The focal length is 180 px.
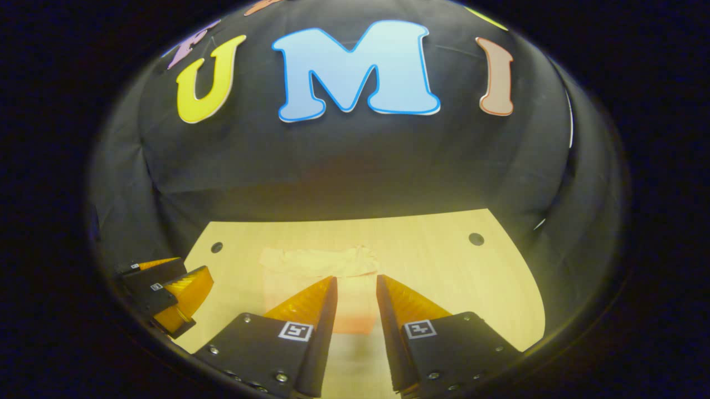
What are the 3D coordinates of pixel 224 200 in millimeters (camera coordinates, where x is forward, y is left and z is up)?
(491, 445, -1)

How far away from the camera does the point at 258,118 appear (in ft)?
1.079

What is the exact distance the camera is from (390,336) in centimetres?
6.9

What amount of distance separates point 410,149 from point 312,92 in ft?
0.860

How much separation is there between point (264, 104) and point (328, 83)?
5.95 inches

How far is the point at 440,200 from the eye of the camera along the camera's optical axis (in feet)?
1.609

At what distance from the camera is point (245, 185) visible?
0.456 metres

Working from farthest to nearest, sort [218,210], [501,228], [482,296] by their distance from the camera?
[218,210] → [501,228] → [482,296]

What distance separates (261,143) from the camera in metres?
0.371

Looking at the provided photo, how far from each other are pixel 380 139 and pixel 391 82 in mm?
152

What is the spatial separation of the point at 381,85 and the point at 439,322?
40.4 centimetres

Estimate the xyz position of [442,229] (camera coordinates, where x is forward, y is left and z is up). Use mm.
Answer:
(375, -205, -78)

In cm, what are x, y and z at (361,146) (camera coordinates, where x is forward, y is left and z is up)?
(38.8, -1.4, 13.6)

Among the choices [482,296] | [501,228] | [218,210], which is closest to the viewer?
[482,296]

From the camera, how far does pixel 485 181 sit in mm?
435

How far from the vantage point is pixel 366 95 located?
1.013 ft

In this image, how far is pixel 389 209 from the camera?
0.514m

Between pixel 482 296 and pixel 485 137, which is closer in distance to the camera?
pixel 482 296

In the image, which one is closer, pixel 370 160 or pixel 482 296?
pixel 482 296

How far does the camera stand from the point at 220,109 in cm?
30.0

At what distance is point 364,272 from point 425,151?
1.095 feet

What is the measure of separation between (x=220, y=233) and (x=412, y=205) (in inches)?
22.59

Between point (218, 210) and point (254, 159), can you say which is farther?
point (218, 210)
